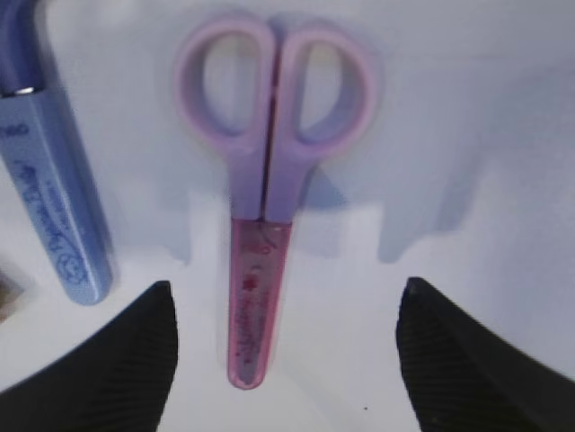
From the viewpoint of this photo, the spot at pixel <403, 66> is 11.4 centimetres away.
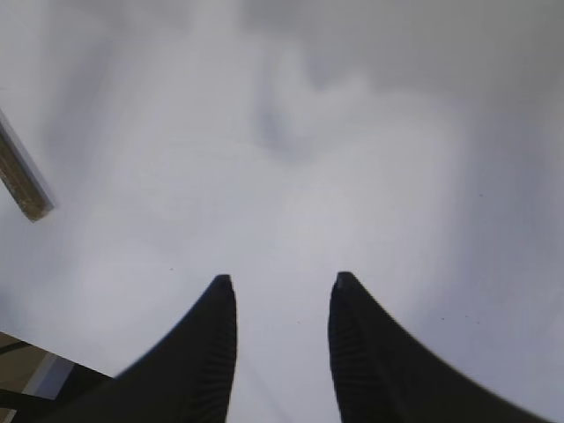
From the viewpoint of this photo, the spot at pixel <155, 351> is 8.1 centimetres away.
